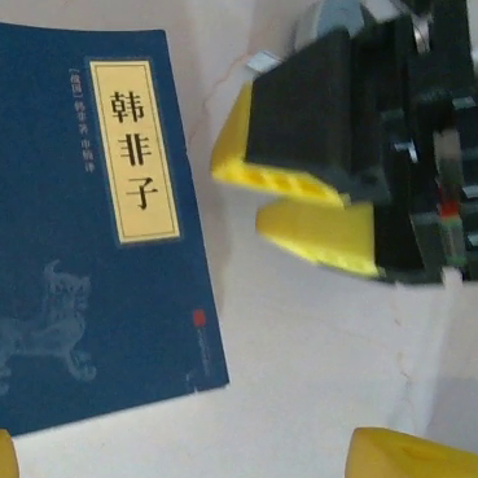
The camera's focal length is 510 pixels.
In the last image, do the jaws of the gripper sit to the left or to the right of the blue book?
right
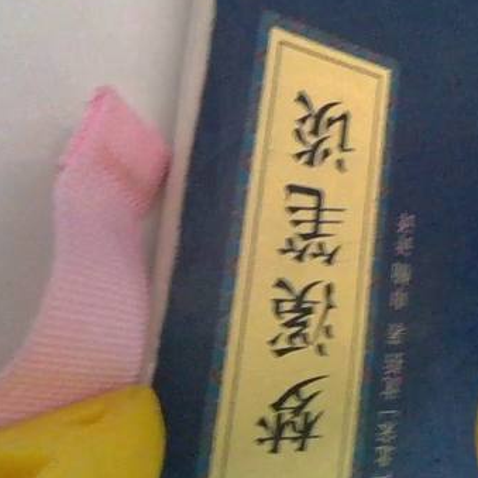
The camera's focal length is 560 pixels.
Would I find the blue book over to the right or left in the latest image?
right
